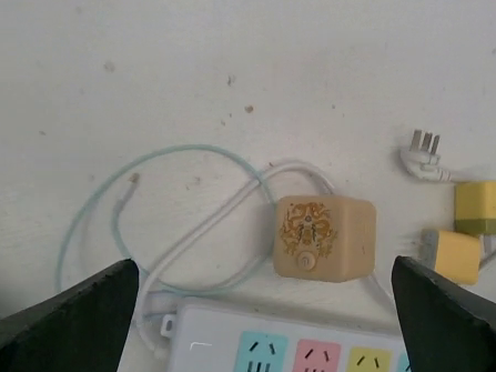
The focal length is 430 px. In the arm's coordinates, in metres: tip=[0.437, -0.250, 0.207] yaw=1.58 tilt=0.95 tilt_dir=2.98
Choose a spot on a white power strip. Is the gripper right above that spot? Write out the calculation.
White power strip: at (252, 369)
Where the gripper would land: (216, 244)
Offset right in the image ≈ 0.022 m
Offset up in the image ≈ -0.084 m
Image right, in the arm's axes = (cos(yaw), sin(yaw)) = (cos(1.58), sin(1.58)) = (-0.009, 1.000)
Image up, in the arm's axes = (-sin(yaw), cos(yaw)) = (-1.000, -0.009)
Move = offset right × image right + offset up × image up = 0.022 × (-0.009, 1.000) + (-0.084) × (-1.000, -0.009) = (0.084, 0.023) m
Goal = tip + move = (0.437, -0.250) + (0.084, 0.023) = (0.521, -0.227) m
Length of the move = √(0.084² + 0.023²) = 0.087 m
Lined up (within 0.02 m)? 0.087 ≥ 0.02, so no
